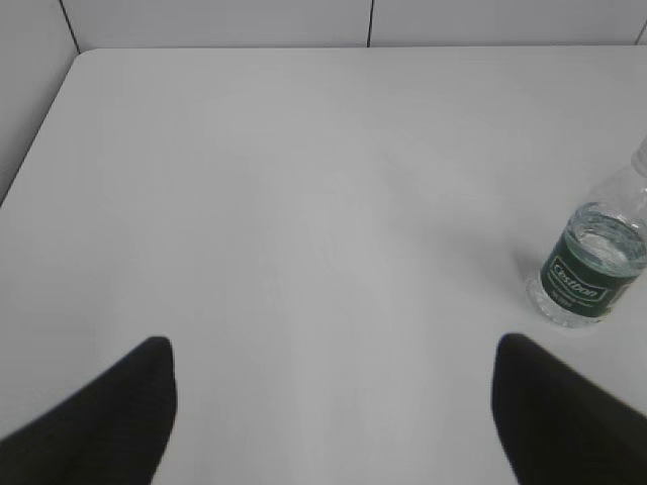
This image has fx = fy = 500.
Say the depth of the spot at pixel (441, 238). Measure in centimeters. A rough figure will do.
The spot at pixel (441, 238) sits about 47cm away.
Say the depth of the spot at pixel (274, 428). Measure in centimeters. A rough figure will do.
The spot at pixel (274, 428) sits about 35cm away.
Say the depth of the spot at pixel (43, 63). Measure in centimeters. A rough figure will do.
The spot at pixel (43, 63) sits about 64cm away.
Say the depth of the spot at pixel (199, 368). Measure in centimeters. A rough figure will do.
The spot at pixel (199, 368) sits about 37cm away.
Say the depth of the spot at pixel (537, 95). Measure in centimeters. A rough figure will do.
The spot at pixel (537, 95) sits about 65cm away.
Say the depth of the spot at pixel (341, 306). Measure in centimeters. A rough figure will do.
The spot at pixel (341, 306) sits about 41cm away.
